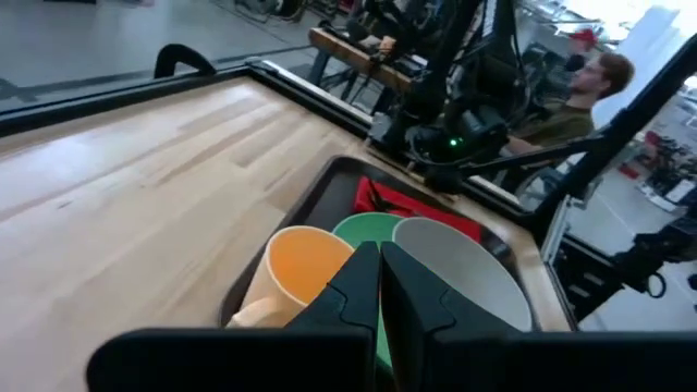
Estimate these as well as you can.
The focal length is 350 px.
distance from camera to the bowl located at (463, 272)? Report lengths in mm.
453mm.
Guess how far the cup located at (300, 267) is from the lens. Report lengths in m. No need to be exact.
0.32m.
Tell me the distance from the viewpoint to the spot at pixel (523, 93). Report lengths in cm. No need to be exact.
56cm.
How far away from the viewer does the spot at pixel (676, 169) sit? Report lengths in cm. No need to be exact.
399cm.
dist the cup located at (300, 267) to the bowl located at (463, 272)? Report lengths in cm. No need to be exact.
24cm.
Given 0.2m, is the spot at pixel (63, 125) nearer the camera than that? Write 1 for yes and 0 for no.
0
